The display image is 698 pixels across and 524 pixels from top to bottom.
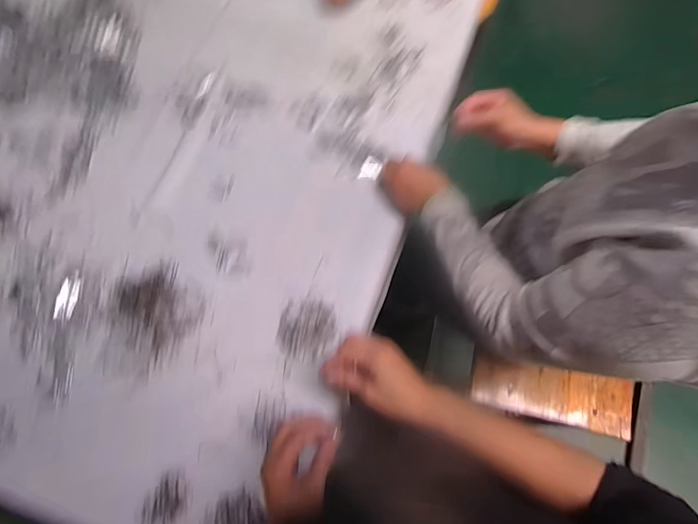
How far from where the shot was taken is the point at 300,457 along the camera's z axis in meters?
0.395

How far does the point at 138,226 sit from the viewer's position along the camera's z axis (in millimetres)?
663

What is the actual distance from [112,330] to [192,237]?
0.595 ft

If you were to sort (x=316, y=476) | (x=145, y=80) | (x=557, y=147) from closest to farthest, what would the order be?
(x=316, y=476), (x=557, y=147), (x=145, y=80)

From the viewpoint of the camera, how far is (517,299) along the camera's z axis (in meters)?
0.470

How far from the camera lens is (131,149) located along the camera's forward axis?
2.331ft

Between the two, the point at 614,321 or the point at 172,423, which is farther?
the point at 172,423

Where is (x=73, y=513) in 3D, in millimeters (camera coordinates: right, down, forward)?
(-363, 331, 537)

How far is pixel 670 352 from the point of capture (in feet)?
1.066

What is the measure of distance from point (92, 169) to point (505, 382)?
32.89 inches

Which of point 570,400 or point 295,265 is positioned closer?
point 295,265

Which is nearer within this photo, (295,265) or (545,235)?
(545,235)

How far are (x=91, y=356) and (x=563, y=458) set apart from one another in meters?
0.622

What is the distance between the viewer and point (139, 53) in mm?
783

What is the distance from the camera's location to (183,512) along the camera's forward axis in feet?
1.779

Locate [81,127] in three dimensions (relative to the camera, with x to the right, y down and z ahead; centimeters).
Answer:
(-47.4, -23.9, 72.5)

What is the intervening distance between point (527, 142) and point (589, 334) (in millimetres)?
377

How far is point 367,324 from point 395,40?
56.9 centimetres

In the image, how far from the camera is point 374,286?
2.153 feet

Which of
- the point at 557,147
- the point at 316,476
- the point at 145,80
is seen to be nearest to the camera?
the point at 316,476

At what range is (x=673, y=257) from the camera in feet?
1.021

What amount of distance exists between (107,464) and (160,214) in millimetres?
372

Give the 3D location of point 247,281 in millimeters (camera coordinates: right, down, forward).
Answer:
(-161, 32, 649)
